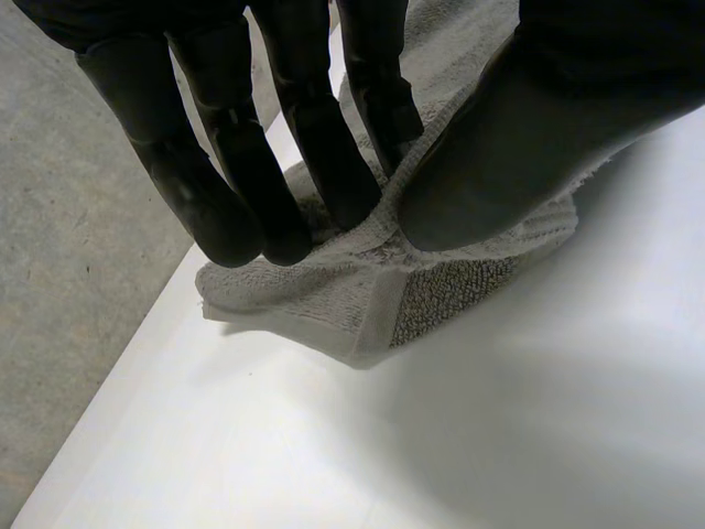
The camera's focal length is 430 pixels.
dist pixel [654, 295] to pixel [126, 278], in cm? Roughly 64.1 cm
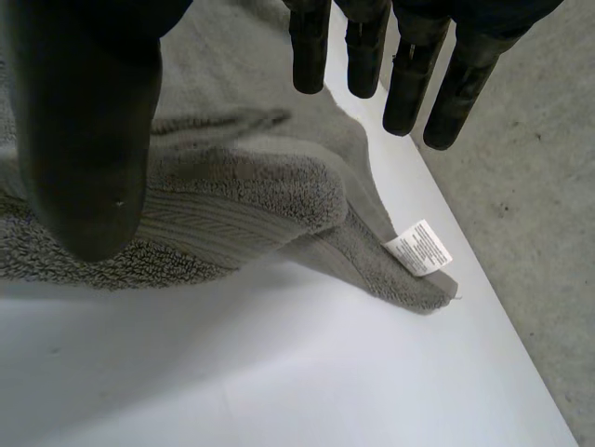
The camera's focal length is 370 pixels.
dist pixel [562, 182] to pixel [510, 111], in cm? Roughly 13.7 cm
